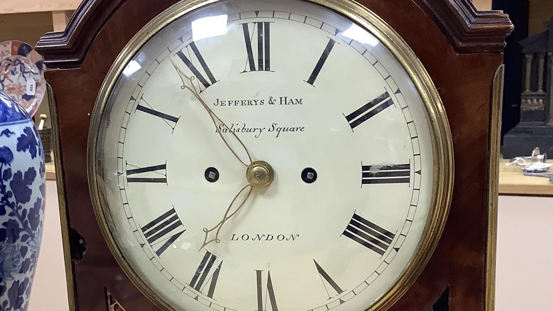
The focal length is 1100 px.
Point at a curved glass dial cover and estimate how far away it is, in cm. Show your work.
Pixel: (271, 164)
Endpoints: (130, 45), (409, 280)
Size in the image = sqrt((409 - 130)^2 + (280 - 45)^2) = 365 px
Physical size ≈ 20.9 cm
Depth = focal length * physical size / size in the image = 1100 * 20.9 / 365 = 63.0 cm
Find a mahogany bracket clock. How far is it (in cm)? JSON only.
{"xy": [287, 218], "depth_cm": 63.5}
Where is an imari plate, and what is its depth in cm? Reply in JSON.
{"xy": [16, 72], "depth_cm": 184.4}
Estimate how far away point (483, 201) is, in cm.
61.2
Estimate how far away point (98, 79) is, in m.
0.639
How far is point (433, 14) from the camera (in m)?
0.596
